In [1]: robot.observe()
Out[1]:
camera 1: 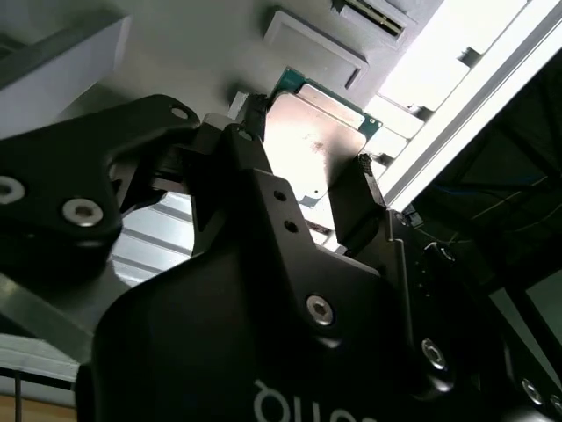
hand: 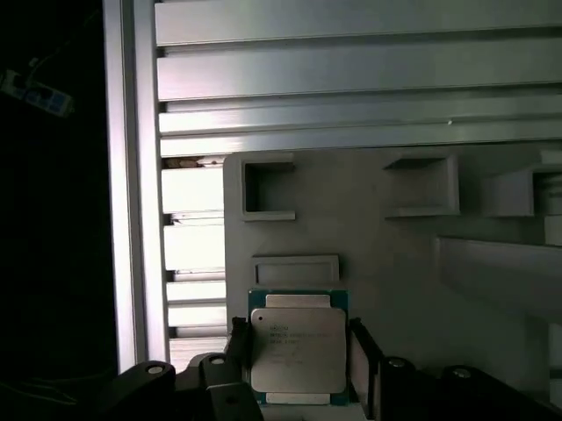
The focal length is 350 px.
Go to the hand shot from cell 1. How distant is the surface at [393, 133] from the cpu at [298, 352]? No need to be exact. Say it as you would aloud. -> sixteen centimetres
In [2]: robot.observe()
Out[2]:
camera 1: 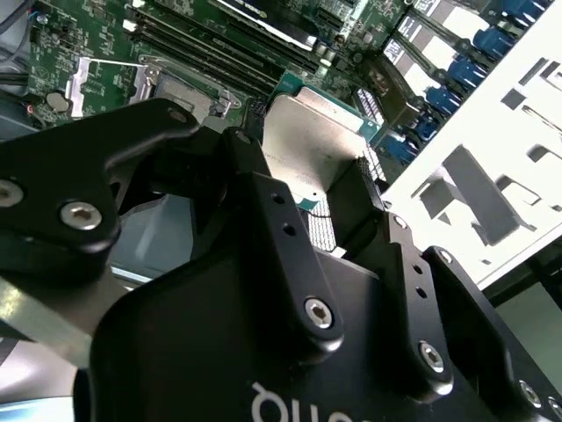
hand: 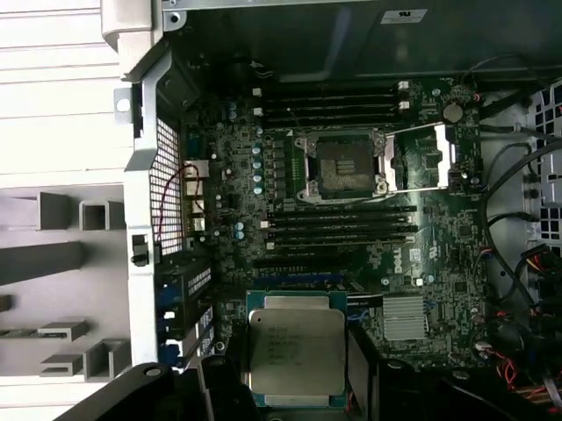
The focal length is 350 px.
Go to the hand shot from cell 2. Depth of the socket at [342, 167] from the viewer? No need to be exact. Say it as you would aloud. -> thirty-six centimetres
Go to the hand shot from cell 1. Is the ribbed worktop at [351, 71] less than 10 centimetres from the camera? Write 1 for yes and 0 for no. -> 0
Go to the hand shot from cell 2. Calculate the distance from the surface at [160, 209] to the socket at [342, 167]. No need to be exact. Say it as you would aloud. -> nineteen centimetres
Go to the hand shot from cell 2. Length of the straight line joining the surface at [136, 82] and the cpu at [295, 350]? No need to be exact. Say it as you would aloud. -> twenty centimetres
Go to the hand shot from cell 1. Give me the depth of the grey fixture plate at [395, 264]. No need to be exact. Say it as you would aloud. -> twenty-three centimetres
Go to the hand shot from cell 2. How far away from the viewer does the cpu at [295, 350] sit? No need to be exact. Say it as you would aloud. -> fifteen centimetres
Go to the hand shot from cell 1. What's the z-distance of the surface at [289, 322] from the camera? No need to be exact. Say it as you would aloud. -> fifteen centimetres
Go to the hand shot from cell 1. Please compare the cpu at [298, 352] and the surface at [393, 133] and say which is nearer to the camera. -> the cpu at [298, 352]
